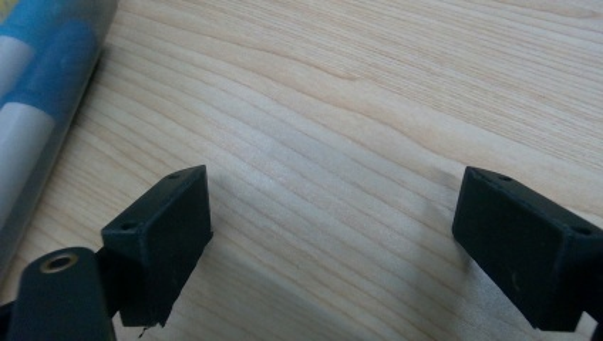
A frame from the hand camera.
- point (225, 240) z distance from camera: 100 millimetres
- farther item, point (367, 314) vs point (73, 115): point (73, 115)
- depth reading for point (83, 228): 103 millimetres
